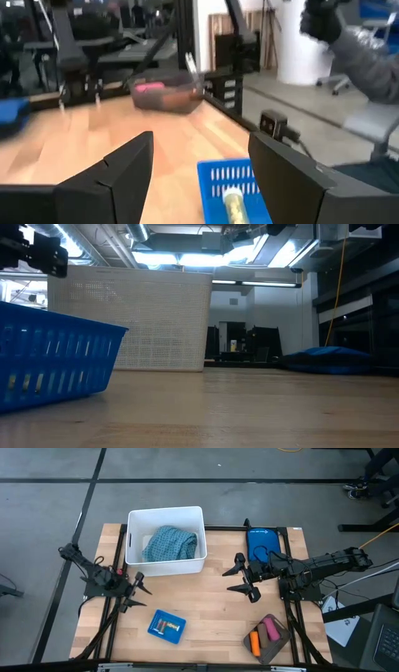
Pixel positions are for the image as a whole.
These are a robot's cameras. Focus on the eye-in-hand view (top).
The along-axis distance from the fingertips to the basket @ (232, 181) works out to 18.4 cm.
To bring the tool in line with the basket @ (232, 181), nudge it right.
